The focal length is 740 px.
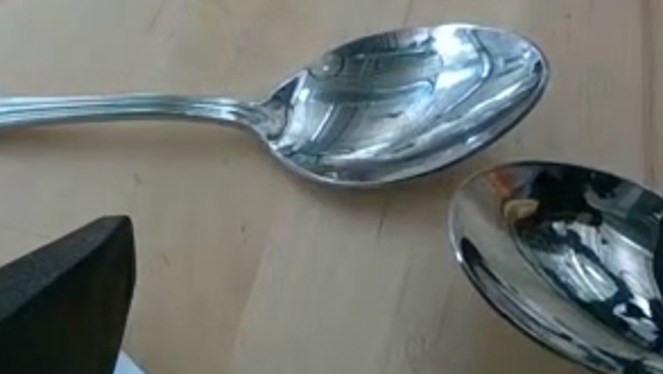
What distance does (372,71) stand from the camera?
157mm

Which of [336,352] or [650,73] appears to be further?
[650,73]

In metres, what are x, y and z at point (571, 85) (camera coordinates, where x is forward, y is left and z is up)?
(0.172, -0.057, 0.024)

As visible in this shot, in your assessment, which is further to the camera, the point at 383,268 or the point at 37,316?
the point at 383,268

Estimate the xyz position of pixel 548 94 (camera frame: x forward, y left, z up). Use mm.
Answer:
(171, -51, 22)

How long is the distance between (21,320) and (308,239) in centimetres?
8.2

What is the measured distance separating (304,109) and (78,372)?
82mm

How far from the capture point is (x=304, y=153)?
156mm

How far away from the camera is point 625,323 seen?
0.427ft

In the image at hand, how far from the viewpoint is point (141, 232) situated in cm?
15.8

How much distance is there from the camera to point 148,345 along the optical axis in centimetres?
14.6

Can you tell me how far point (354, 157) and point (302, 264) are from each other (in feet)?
0.080

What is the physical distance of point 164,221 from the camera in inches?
6.26

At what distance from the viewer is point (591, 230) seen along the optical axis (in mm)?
135

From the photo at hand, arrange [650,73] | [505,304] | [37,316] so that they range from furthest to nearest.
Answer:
[650,73] > [505,304] > [37,316]

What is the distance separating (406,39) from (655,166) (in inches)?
2.41

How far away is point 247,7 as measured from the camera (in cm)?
18.8

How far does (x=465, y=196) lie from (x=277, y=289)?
0.042 m

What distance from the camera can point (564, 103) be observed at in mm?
169

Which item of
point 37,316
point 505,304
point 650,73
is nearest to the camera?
point 37,316

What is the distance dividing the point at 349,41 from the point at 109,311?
0.089 metres

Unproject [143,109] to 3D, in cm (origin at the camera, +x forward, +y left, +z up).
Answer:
(16.7, 4.3, 1.8)

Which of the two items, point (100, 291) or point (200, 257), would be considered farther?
point (200, 257)
